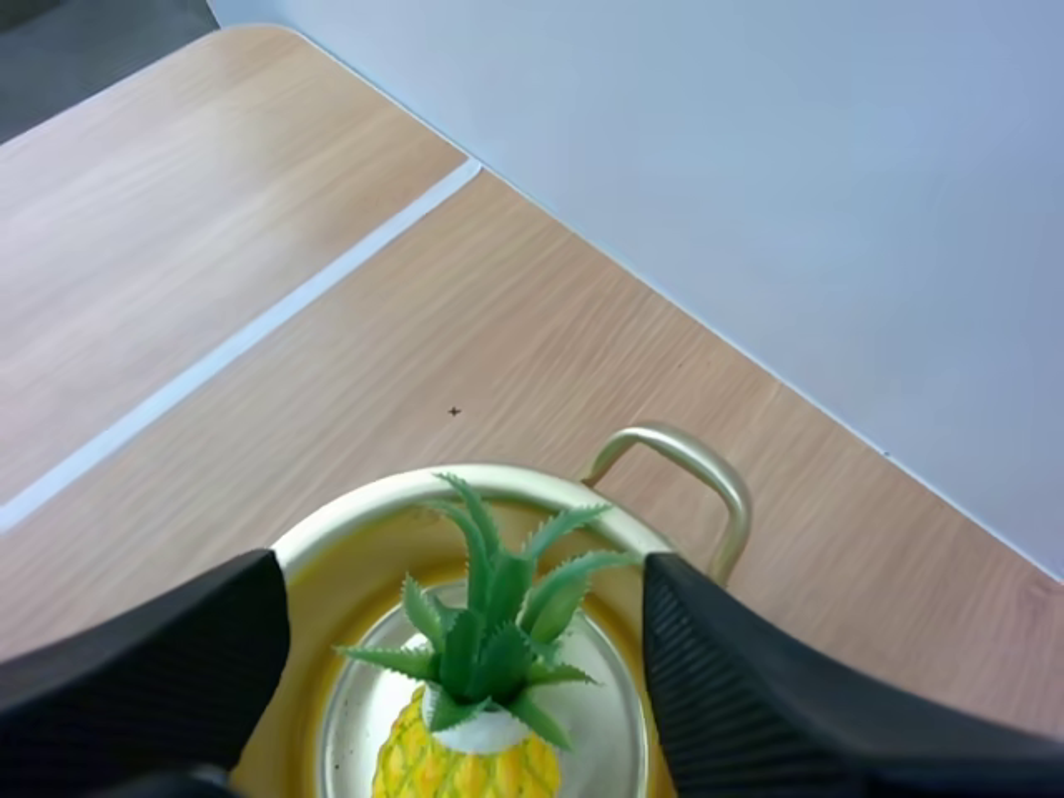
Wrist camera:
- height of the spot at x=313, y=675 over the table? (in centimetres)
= 1.8
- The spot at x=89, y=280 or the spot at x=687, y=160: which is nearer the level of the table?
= spot at x=89, y=280
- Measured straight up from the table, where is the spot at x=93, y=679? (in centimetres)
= 19.5
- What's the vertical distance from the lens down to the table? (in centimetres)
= 26.9
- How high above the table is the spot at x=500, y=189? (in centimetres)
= 0.0
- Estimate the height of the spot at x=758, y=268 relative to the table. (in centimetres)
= 5.9
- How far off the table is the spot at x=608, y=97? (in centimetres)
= 9.5
